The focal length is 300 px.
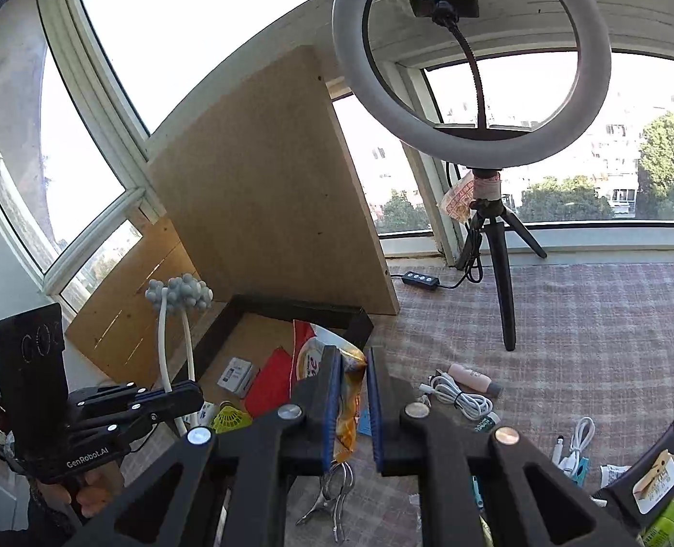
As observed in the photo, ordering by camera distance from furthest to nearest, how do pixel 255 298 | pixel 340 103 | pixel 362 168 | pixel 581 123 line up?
1. pixel 255 298
2. pixel 362 168
3. pixel 340 103
4. pixel 581 123

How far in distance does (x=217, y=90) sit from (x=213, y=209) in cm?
23.7

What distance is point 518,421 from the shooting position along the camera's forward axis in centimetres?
25.4

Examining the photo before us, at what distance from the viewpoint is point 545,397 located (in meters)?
0.254

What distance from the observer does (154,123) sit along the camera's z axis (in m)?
0.574

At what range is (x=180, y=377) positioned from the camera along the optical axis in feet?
1.742

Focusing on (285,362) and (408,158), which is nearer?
(408,158)

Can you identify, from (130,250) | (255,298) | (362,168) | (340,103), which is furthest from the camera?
(130,250)

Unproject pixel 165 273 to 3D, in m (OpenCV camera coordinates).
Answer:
(-0.472, 0.000, 0.718)

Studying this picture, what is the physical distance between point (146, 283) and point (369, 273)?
24.00 inches

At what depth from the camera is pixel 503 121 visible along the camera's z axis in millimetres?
326

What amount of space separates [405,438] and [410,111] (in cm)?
28.7

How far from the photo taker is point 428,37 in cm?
23.7

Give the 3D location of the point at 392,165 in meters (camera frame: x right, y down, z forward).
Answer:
(0.090, -0.177, 0.456)

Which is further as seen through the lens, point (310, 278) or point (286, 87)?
point (310, 278)

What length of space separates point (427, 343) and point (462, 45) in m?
0.368

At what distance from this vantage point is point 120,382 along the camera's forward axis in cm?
57.3

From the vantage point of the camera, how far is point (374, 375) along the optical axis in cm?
10.2

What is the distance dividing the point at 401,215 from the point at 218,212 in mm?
357

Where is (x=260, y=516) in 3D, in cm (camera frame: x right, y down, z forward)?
(-1.7, 5.0, 4.4)

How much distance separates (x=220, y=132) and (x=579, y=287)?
0.611 metres

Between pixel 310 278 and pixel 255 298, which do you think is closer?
pixel 310 278

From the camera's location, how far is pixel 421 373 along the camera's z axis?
364 millimetres
